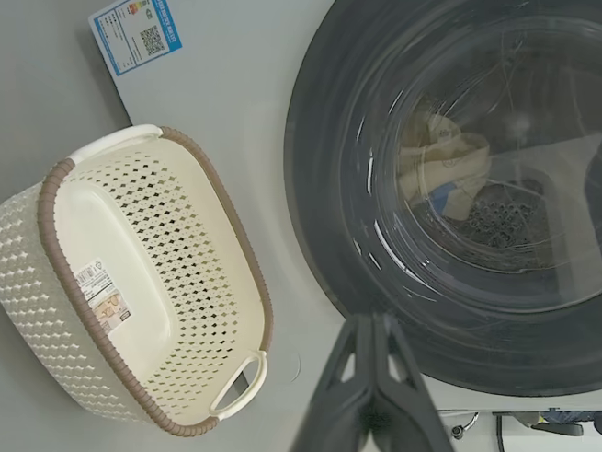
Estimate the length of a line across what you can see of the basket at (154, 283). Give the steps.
Real span ≈ 23.7 cm
Opposite edges: (34, 351), (244, 233)
Span in pixels = sqrt((244 - 34)^2 + (351 - 233)^2) = 241 px
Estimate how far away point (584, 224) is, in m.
0.46
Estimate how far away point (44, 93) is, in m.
0.47
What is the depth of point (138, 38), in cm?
48.8
